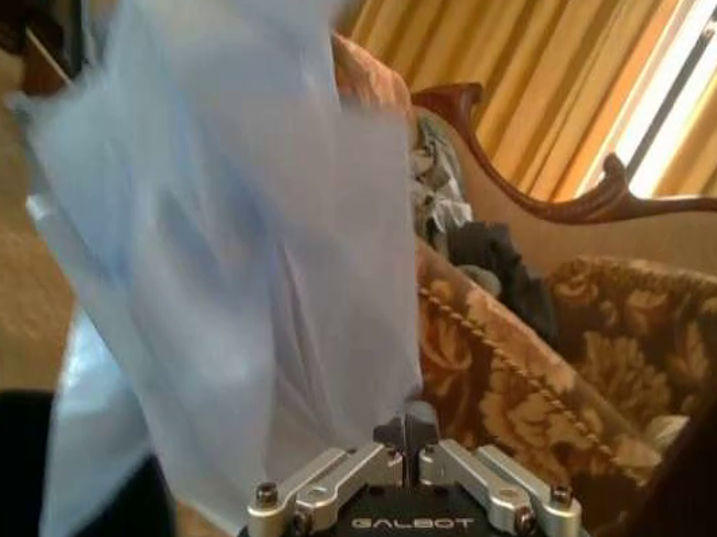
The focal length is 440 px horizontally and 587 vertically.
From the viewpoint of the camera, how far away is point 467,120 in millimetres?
1839

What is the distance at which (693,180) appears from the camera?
2.008m

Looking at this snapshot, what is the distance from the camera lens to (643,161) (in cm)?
209.8

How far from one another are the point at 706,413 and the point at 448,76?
2250mm

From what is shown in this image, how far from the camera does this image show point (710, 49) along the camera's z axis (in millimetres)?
1979

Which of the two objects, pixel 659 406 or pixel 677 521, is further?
pixel 659 406

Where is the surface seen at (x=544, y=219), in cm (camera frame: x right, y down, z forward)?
(73.5, -14.5, 170.9)

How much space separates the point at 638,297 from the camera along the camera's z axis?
1.314 m

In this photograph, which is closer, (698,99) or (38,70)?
(38,70)

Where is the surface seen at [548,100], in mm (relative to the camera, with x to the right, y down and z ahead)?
(988, -653, 2263)

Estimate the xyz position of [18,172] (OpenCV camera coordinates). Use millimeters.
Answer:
(-906, -192, 1209)

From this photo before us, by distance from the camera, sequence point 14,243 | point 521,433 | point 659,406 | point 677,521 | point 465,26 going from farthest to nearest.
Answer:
1. point 465,26
2. point 659,406
3. point 14,243
4. point 521,433
5. point 677,521

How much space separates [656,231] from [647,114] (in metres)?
0.742

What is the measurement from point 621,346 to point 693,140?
124.5 cm

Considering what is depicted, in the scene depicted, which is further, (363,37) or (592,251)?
(363,37)

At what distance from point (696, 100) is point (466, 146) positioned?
1.176 m

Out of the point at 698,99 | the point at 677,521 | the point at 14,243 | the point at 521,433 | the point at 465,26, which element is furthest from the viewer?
the point at 465,26

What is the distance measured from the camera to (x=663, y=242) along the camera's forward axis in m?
1.565

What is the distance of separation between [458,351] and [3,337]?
32.10 inches

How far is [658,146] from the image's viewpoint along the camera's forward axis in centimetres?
207.3

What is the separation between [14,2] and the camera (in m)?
1.930

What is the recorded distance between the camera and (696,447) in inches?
17.20

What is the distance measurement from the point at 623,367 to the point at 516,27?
5.213ft
